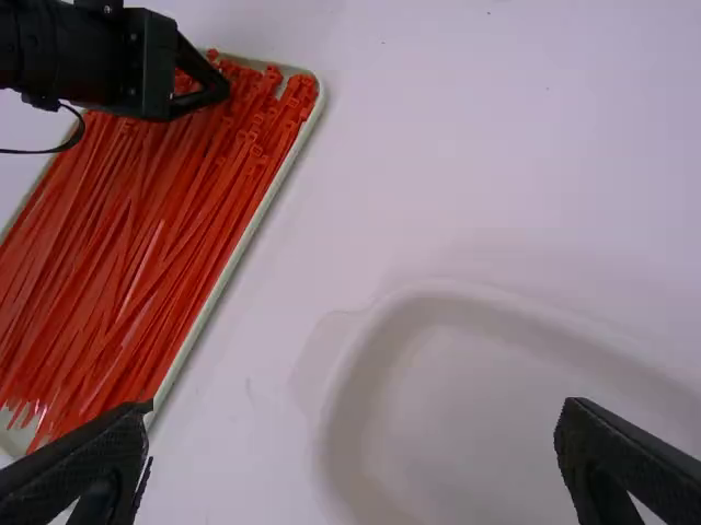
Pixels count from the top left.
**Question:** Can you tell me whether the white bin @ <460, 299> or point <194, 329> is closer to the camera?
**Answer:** The white bin @ <460, 299>.

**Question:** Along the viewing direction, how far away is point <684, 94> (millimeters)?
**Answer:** 267 mm.

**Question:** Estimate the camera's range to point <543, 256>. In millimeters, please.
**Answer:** 261 mm.

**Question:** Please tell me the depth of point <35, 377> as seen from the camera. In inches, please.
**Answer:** 13.4 in.

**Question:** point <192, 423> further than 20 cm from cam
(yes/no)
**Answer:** Yes.

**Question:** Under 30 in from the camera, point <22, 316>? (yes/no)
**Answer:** Yes.

